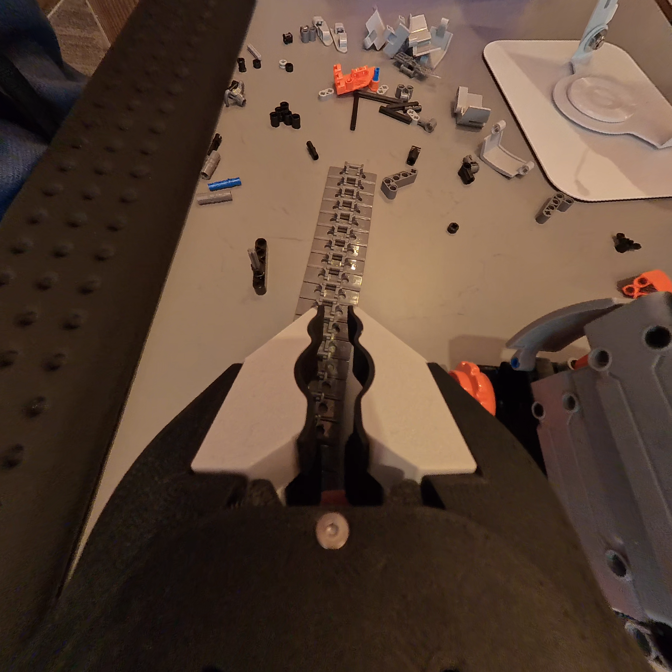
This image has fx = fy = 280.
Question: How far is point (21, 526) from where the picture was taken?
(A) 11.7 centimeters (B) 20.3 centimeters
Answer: A

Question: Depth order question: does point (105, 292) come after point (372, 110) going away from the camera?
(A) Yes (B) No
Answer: B

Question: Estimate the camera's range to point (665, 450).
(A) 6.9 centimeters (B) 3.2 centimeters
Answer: A

